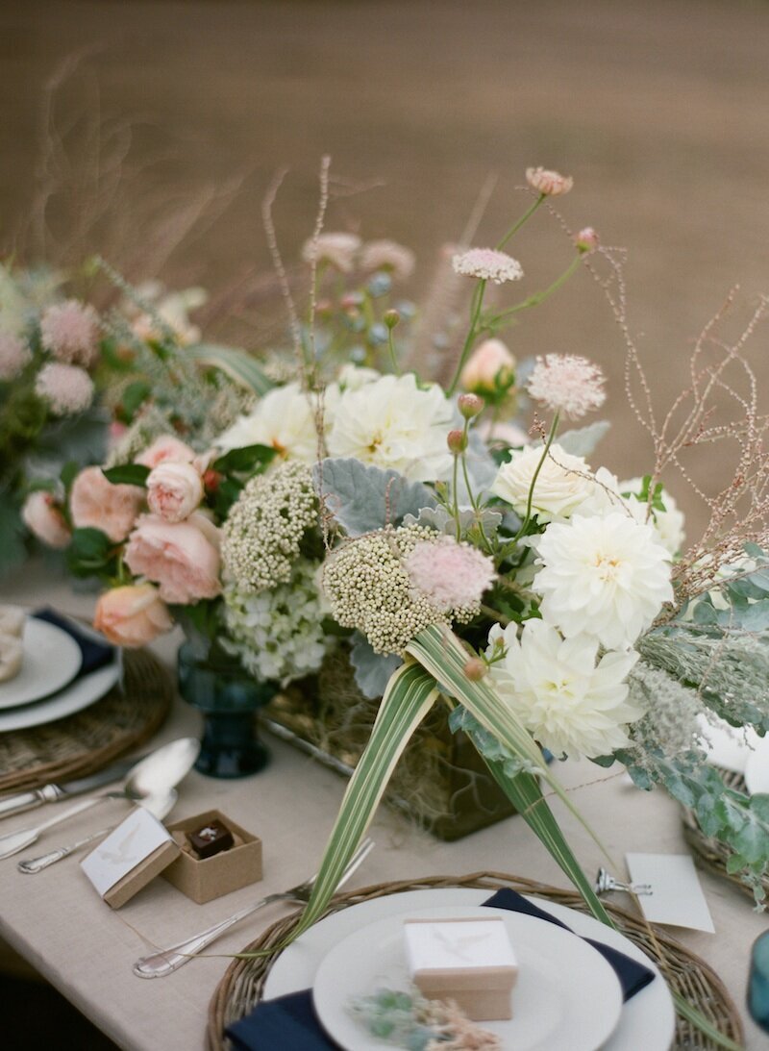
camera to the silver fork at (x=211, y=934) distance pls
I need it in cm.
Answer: 103.6
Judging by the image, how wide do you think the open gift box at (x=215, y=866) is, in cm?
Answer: 5.8
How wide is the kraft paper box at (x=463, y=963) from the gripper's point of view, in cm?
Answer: 7.2
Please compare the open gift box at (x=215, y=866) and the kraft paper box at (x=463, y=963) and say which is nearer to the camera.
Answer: kraft paper box
